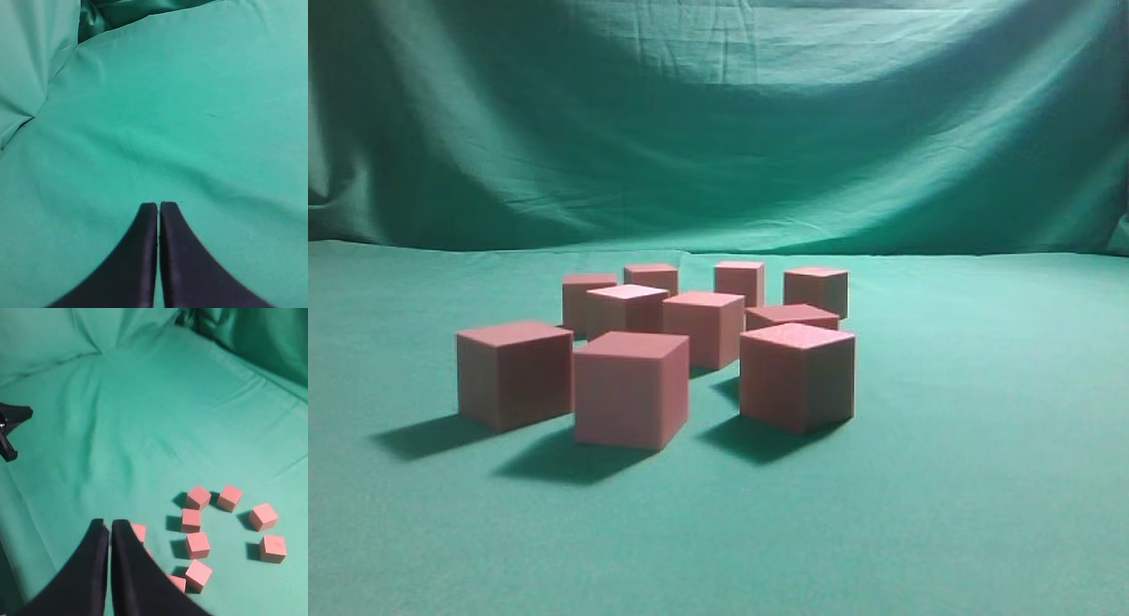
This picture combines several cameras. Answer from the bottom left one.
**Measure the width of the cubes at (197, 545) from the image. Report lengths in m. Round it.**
0.04

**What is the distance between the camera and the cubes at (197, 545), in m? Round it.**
0.51

